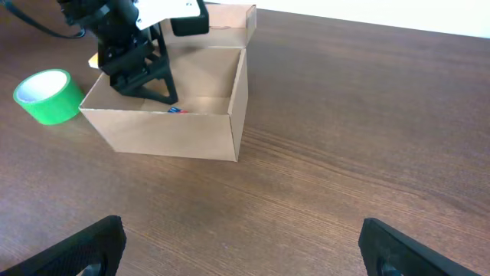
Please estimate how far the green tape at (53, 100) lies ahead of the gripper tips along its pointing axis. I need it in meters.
0.316 m more.
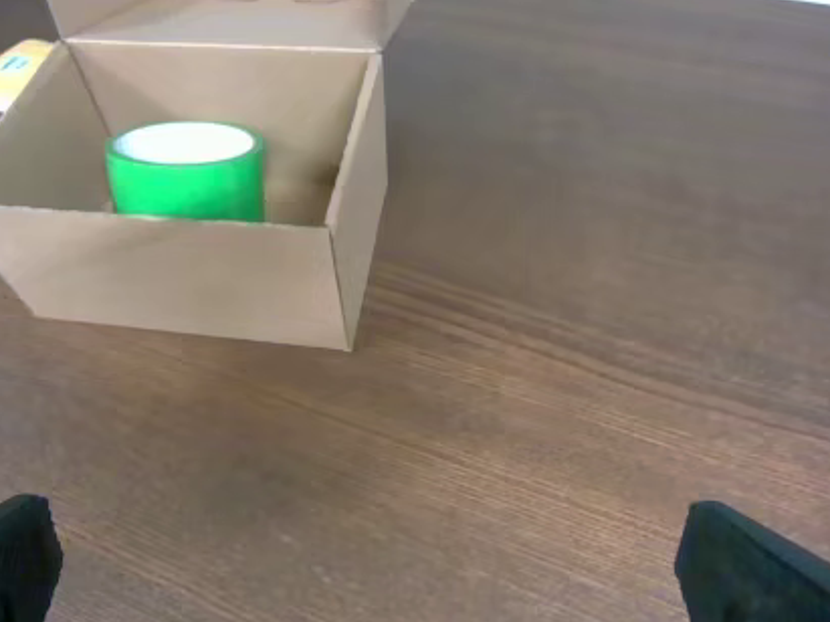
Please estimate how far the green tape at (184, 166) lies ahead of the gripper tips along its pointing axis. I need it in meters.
0.261 m more.
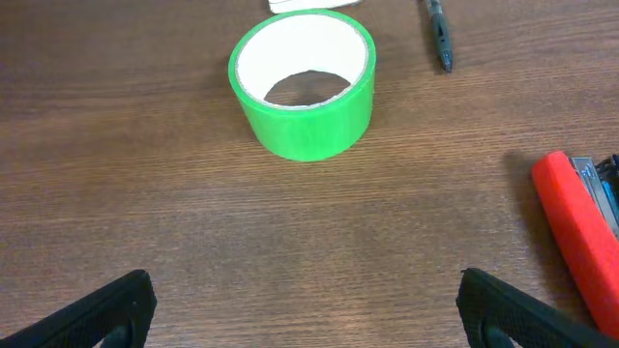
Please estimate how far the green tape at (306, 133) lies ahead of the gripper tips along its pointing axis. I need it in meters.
0.105 m more.
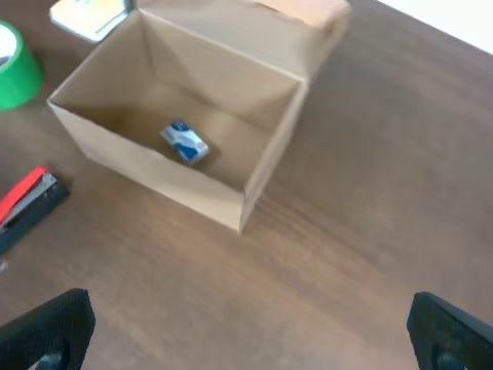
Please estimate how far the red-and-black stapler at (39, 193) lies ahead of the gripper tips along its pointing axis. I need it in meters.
0.228 m more.
